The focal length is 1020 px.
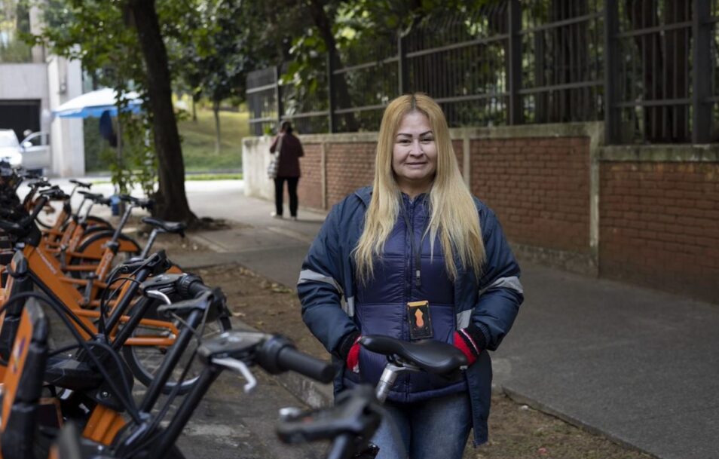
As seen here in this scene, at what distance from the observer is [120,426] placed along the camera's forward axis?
3602 mm

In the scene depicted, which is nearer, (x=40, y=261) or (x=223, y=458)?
(x=223, y=458)

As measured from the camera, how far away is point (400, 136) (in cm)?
335

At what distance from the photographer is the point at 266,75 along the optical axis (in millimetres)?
22583

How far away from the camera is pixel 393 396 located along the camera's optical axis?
322 cm

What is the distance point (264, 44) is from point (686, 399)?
19674 millimetres

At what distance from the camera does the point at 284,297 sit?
33.7ft

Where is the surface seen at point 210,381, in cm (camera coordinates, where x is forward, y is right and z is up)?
(216, -32, -32)

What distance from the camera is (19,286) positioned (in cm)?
449

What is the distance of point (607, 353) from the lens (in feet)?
23.6

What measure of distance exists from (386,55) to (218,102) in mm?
23470

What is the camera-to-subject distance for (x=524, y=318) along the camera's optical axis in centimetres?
855

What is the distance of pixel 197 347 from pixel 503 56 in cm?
1048

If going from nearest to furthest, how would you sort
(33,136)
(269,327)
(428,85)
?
(269,327) → (428,85) → (33,136)

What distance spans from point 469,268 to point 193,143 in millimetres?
49719

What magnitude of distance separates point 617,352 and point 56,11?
145 feet

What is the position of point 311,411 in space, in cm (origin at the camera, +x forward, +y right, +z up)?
(196, -9, -35)

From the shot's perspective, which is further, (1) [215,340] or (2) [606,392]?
(2) [606,392]

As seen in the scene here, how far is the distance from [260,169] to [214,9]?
241 inches

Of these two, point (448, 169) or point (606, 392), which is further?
point (606, 392)

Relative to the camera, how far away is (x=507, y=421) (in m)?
5.90

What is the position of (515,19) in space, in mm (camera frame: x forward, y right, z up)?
(11874, 1822, 2441)

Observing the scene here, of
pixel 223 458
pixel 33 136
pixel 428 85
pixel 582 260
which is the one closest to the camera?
pixel 223 458
